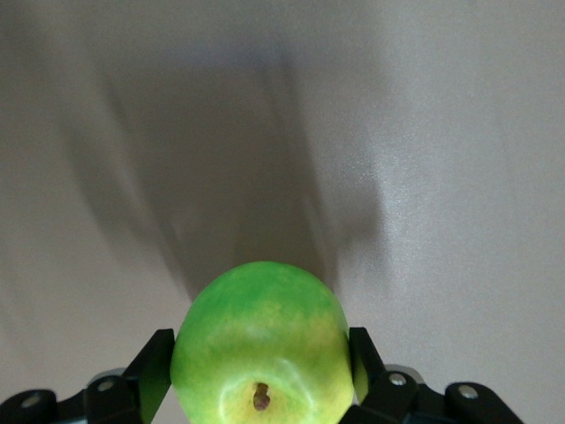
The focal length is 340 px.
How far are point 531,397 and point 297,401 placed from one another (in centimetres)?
15.2

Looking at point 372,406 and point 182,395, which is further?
point 182,395

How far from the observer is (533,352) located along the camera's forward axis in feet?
0.591

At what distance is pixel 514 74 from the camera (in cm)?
14.2

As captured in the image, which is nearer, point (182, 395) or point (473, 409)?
point (473, 409)

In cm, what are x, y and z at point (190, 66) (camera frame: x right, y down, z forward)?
(-4.2, -6.6, 15.2)

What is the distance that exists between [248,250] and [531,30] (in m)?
0.156

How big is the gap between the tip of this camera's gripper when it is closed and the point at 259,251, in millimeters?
42

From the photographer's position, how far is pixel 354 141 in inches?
6.15

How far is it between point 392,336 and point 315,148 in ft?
0.360

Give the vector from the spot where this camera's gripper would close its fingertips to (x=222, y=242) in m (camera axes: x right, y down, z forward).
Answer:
(-0.021, -0.045, 0.013)

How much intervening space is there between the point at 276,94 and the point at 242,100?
0.63 inches

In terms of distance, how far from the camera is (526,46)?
0.456ft

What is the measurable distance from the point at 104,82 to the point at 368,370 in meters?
0.166

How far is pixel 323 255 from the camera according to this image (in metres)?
0.174

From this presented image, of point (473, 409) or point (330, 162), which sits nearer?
point (473, 409)

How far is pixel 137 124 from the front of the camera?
0.162m

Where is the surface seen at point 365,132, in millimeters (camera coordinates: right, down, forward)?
(37, -37, 154)

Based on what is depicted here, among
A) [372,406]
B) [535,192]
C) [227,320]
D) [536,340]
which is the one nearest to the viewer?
[372,406]

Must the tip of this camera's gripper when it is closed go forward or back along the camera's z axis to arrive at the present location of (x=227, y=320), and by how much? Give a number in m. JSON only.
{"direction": "back", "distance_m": 0.038}

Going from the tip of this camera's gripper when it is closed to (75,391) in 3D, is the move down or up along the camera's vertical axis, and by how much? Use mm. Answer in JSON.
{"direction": "down", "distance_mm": 54}

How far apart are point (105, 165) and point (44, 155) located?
3.2cm

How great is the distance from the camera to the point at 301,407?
123 millimetres

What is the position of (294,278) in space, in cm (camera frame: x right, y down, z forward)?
(0.4, 2.7, 14.2)

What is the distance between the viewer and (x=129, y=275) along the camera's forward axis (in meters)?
0.187

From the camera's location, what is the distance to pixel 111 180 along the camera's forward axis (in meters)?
0.172

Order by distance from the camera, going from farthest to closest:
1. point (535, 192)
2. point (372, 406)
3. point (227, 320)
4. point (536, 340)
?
point (536, 340) → point (535, 192) → point (227, 320) → point (372, 406)
